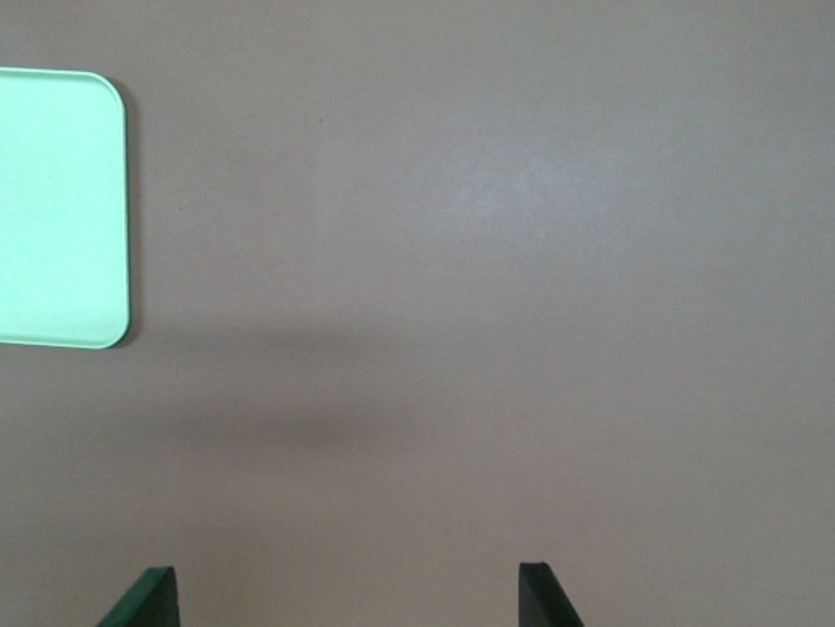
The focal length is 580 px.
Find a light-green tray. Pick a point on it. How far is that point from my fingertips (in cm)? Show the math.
Where the fingertips would meet: pixel (349, 573), depth ~ 16.4 cm
Light-green tray: pixel (15, 165), depth ~ 56.7 cm
Ahead = object depth - fingertip depth = 56.7 - 16.4 = 40.3 cm
Right of the fingertips ~ -35.6 cm
Down from the fingertips ~ -25.4 cm
Total distance = sqrt(ahead**2 + right**2 + down**2) = sqrt(40.3**2 + (-35.6)**2 + (-25.4)**2) = 59.5 cm
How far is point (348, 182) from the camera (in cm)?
56.2
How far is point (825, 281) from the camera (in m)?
0.560
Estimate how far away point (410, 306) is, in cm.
58.2
